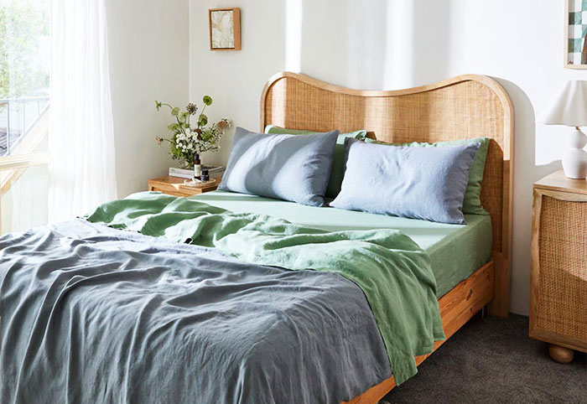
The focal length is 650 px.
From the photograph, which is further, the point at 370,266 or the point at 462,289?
the point at 462,289

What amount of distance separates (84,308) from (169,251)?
514 mm

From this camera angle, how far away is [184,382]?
1.73m

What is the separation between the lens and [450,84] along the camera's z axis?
11.2 ft

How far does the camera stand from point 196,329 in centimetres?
179

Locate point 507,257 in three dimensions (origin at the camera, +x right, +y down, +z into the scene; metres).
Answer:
(1.11, 0.29, 3.35)

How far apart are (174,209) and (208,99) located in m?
1.47

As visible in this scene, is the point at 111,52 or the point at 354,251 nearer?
the point at 354,251

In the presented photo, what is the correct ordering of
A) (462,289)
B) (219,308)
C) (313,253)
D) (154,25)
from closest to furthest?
(219,308), (313,253), (462,289), (154,25)

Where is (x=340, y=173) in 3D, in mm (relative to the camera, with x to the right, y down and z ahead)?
(257, -155, 3574)

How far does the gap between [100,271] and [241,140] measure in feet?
5.84

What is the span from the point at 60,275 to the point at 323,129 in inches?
83.7

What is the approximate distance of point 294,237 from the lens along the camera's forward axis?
248cm

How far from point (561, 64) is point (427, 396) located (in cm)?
171

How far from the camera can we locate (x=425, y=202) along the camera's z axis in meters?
3.07

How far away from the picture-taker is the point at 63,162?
3.96 metres

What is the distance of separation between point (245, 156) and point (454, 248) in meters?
1.43

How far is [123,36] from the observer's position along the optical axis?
419 cm

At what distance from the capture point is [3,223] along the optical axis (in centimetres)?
386

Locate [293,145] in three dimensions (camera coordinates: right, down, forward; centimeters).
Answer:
(0, -31, 359)

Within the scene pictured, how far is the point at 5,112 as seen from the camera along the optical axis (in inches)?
147

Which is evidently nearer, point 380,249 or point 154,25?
point 380,249

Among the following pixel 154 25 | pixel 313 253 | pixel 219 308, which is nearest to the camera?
pixel 219 308
